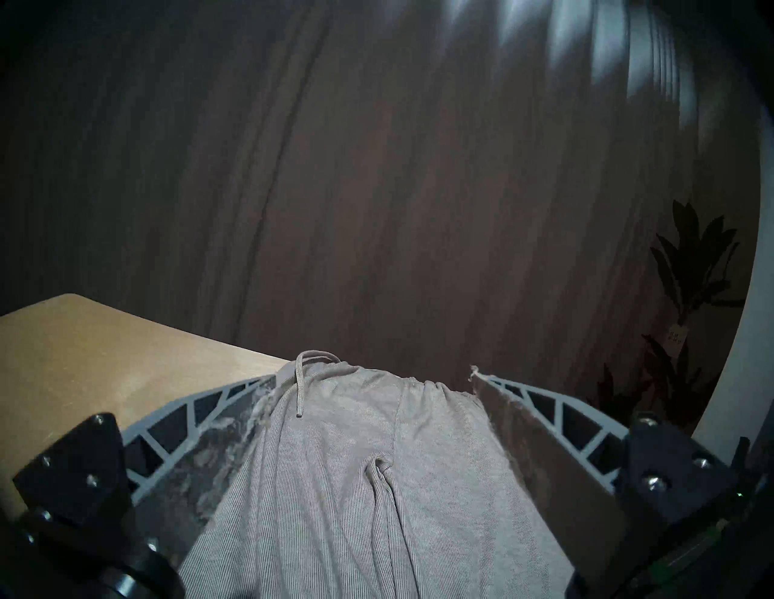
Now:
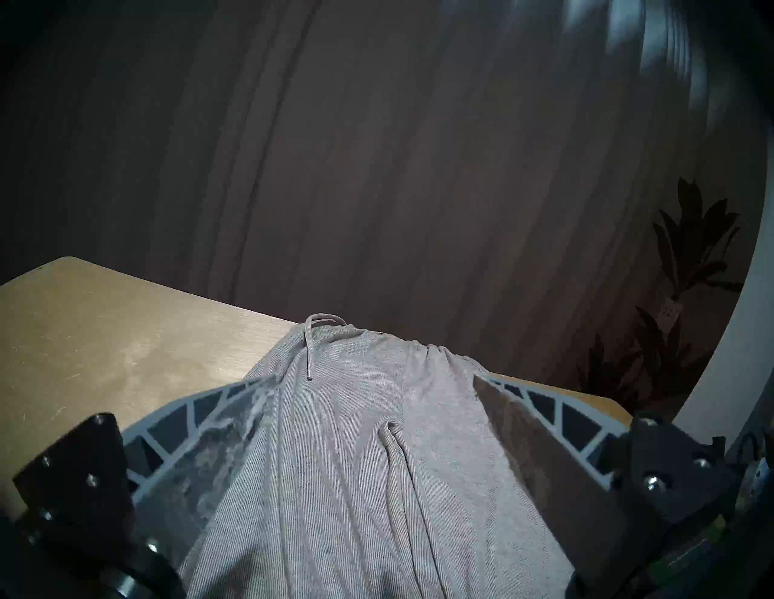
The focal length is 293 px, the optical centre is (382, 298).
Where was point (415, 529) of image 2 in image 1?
[401, 568]
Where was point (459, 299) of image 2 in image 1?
[462, 337]
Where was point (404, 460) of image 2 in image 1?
[392, 498]
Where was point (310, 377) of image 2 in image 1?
[299, 414]
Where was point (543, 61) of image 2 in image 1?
[530, 101]
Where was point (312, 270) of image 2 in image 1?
[314, 311]
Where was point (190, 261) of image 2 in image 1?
[195, 303]
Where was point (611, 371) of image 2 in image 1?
[623, 403]
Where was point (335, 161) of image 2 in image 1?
[335, 207]
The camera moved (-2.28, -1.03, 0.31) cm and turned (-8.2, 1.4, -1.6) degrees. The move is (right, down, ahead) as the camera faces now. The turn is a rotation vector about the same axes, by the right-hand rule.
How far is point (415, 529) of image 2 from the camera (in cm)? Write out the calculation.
In image 1: (401, 568)
Lens distortion: too large to triangulate
Depth by eye ≈ 21.1 cm
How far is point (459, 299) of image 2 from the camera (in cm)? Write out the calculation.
In image 1: (462, 337)
Lens distortion: small
Without the rotation = (462, 337) rotated by (8.2, -1.4, 1.6) degrees = (453, 297)
Parallax in x = 453 - 459 = -6 px, too small to triangulate
Depth by eye ≈ 119.9 cm
